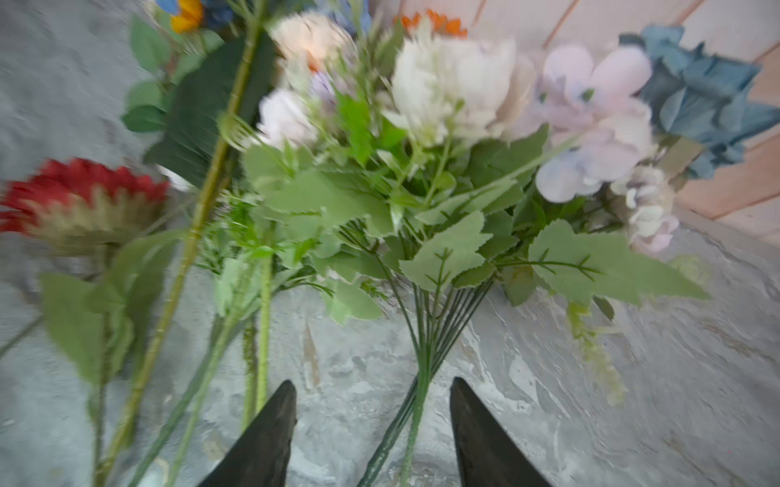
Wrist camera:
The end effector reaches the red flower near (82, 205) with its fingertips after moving 0.19 meters left, 0.02 meters up and 0.11 meters forward.
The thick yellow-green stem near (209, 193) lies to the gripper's left.
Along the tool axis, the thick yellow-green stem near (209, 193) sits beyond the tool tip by 0.14 meters.
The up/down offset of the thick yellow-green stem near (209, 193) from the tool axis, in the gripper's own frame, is 0.02 meters up.
